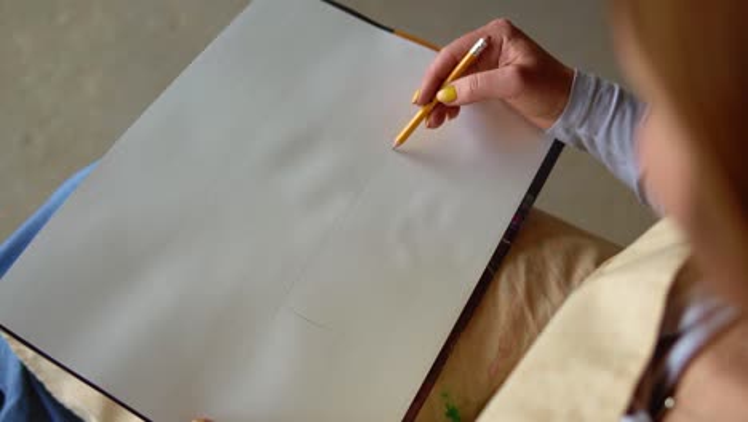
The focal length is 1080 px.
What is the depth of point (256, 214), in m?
0.888
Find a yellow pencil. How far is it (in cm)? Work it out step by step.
Position in the image: (446, 82)
Edges: (392, 147), (486, 37)
Span in the image = sqrt((486 - 392)^2 + (147 - 37)^2) = 145 px
Actual span ≈ 12.5 cm
Depth = focal length * actual span / span in the image = 1080 * 12.5 / 145 = 93.1 cm
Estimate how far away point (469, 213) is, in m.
0.903
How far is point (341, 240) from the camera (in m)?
0.885
